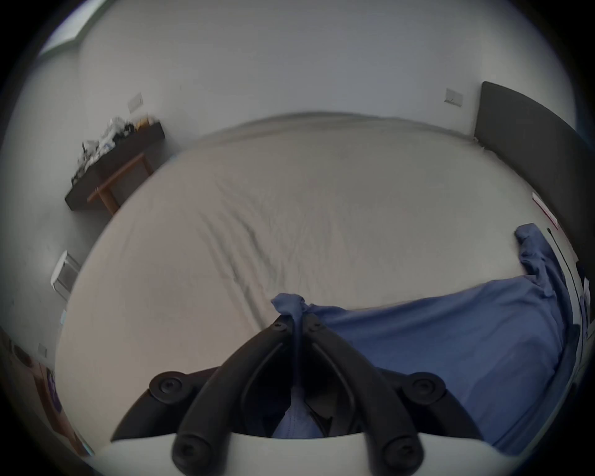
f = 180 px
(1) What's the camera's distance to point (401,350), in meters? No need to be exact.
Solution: 0.14
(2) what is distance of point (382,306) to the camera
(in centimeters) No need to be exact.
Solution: 18
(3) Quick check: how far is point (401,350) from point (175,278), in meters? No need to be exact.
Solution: 0.32
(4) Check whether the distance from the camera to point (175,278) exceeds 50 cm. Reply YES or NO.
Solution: NO.
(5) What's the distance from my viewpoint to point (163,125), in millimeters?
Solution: 828
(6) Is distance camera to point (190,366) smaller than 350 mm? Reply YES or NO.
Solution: YES.
